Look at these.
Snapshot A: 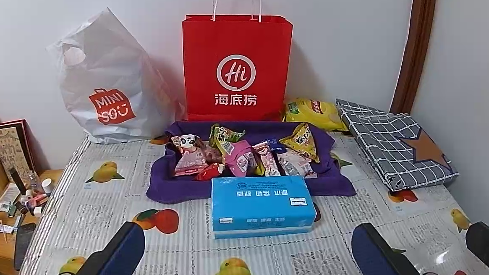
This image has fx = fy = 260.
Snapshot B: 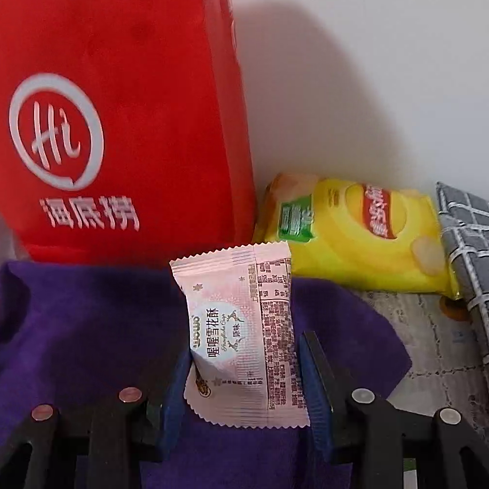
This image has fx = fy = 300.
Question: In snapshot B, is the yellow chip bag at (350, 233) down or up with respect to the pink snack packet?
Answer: up

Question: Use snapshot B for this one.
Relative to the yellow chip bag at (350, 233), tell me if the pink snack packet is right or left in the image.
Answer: left

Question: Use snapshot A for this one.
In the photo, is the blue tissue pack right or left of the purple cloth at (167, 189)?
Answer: right

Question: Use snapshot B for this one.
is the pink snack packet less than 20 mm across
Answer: no

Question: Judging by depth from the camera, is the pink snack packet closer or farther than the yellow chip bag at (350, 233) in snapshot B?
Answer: closer

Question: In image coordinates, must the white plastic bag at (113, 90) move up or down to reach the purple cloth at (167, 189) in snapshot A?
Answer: down

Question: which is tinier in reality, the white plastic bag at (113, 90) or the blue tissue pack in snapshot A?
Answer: the blue tissue pack

